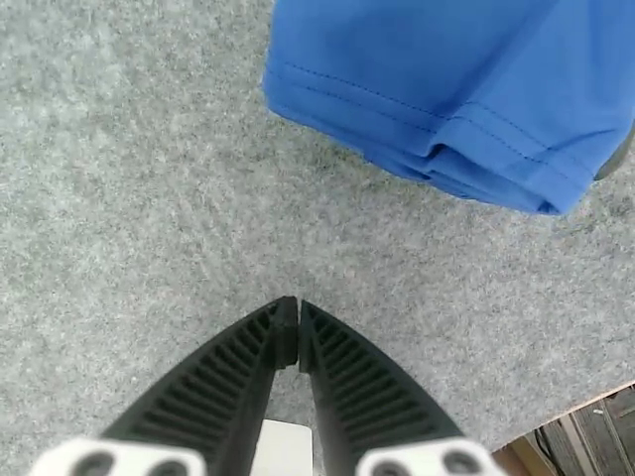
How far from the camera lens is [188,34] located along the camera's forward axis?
0.22 meters

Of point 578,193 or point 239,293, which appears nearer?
point 578,193

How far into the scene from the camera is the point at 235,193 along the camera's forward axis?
234 millimetres

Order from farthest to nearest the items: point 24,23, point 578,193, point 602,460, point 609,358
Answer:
1. point 602,460
2. point 609,358
3. point 24,23
4. point 578,193

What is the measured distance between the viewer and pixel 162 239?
0.780 feet

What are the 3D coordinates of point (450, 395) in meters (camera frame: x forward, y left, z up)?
(0.259, -0.072, -0.090)

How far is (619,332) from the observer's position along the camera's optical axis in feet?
0.83

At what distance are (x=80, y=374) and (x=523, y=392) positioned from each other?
0.828 feet

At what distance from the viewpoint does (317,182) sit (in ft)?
0.76

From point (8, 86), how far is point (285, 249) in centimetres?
15.9

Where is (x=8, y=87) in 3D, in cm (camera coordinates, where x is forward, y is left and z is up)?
(22.1, 15.8, 7.5)

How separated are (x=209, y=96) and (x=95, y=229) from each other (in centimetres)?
9.2

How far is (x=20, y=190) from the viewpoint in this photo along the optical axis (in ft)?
0.76

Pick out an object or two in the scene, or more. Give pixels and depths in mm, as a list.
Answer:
- blue shirt (447, 89): 169 mm

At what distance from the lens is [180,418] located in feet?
0.28

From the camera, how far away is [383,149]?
0.18 m

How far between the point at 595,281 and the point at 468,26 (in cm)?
16.2
